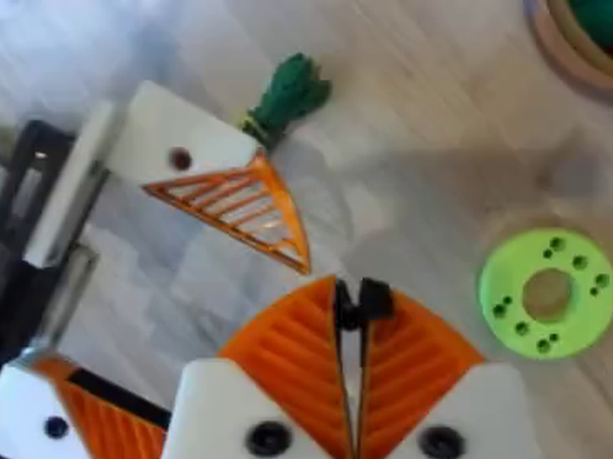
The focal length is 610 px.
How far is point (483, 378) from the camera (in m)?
0.155
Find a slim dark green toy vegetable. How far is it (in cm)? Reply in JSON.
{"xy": [288, 92], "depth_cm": 38.8}
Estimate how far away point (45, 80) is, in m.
0.421
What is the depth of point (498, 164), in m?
0.414
